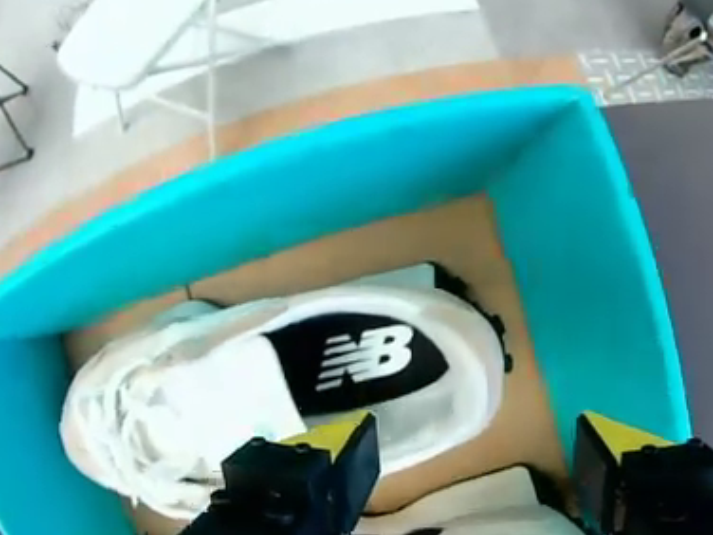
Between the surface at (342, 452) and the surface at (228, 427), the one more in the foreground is the surface at (342, 452).
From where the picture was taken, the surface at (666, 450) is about 2.5 inches away.
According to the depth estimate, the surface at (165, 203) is 4.8 inches from the camera.
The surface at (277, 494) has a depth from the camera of 2.8 inches.
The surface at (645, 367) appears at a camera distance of 4.7 inches.
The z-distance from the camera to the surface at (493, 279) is 9.6 inches.
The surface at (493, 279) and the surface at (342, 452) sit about 7.3 inches from each other.
